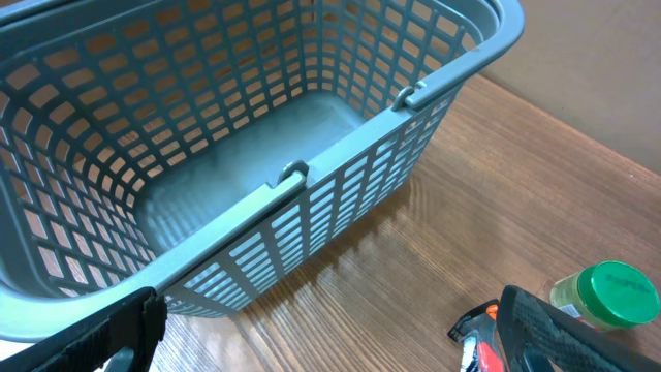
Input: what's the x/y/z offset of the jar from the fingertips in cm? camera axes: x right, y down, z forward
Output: (29.3, 8.1, 25.5)
